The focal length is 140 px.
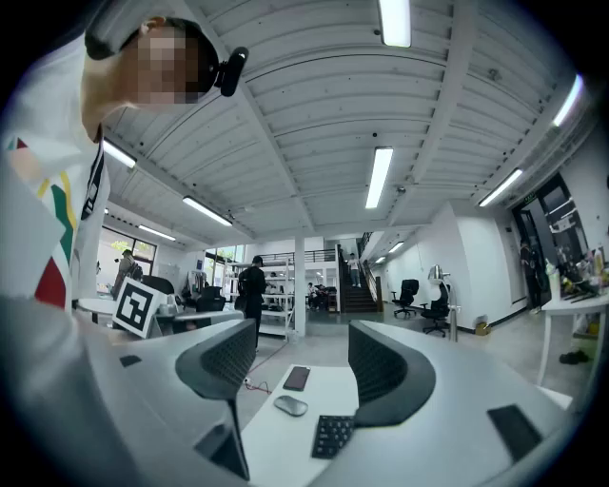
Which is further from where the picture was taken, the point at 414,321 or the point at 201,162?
the point at 414,321

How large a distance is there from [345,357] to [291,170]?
3255 millimetres

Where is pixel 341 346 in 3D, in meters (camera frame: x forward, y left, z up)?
(2.569, -0.809, -1.967)

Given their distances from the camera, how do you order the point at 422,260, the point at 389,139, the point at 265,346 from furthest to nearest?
1. the point at 422,260
2. the point at 265,346
3. the point at 389,139

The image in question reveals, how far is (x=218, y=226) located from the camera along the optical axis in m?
3.905

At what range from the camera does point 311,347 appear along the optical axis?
2.593 metres

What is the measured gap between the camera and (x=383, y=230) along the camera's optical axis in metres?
3.681

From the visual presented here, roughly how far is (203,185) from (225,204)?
0.710 metres

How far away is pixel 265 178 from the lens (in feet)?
7.519

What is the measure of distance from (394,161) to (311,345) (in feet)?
12.138

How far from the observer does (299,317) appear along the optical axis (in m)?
3.457

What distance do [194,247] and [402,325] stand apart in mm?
7213

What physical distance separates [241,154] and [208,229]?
122.51 inches

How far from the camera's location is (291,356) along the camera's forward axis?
2.206 m

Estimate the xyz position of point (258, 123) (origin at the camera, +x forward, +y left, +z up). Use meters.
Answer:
(1.208, 0.456, 1.348)

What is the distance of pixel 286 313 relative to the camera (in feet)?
10.189

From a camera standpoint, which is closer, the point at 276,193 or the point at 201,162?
the point at 201,162

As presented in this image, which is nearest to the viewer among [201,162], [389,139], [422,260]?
[389,139]

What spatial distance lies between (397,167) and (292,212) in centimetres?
234.1

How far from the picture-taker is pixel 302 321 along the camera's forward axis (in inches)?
134.75

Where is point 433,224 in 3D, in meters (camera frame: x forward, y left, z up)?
(3.110, -3.608, 0.688)

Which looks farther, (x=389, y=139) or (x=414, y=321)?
(x=414, y=321)

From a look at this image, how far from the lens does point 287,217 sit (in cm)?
358.9
